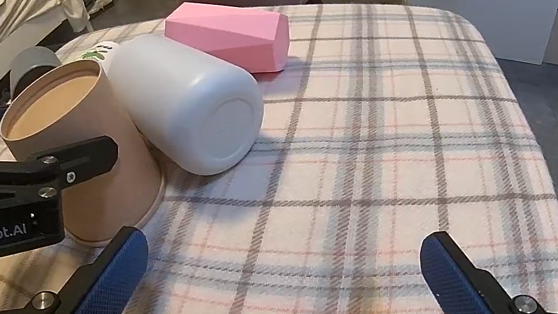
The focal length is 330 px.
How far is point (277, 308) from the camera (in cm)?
14.3
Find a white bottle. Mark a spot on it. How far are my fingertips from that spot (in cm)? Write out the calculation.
Where the fingertips would meet: at (288, 227), depth: about 12.9 cm
White bottle: at (197, 106), depth: about 16.6 cm
Forward = object depth - fingertip depth = 16.6 - 12.9 = 3.7 cm
Right of the fingertips: about -4.6 cm
Down from the fingertips: about -5.2 cm
Total distance = sqrt(forward^2 + right^2 + down^2) = sqrt(3.7^2 + (-4.6)^2 + (-5.2)^2) = 7.9 cm
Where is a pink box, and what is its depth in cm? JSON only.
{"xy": [247, 37], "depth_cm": 24.4}
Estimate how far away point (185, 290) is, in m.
0.154
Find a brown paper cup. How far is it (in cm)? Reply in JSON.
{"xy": [118, 203], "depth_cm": 17.0}
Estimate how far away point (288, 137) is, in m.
0.223
